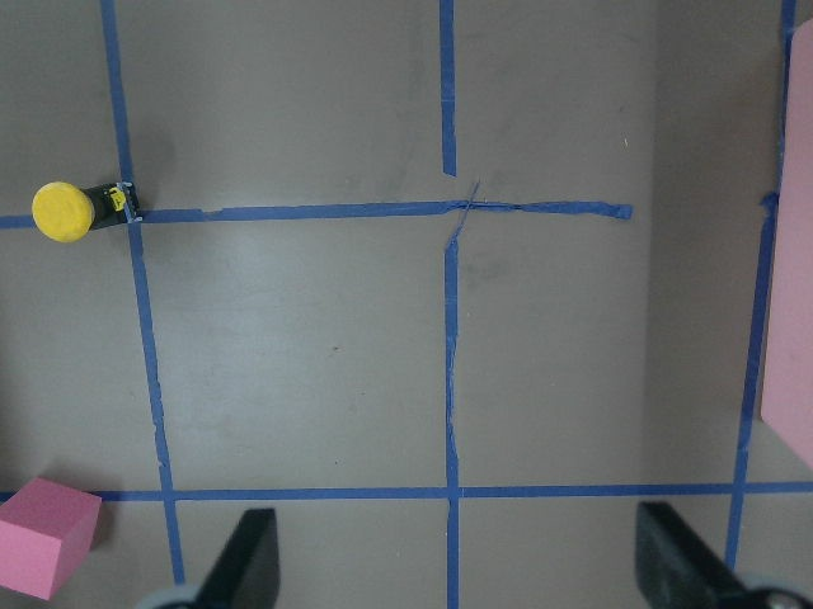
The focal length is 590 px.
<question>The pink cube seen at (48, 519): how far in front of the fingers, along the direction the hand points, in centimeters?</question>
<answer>28.5 cm</answer>
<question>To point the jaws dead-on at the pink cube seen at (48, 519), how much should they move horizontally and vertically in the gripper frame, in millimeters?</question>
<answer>left by 298 mm, then down by 141 mm</answer>
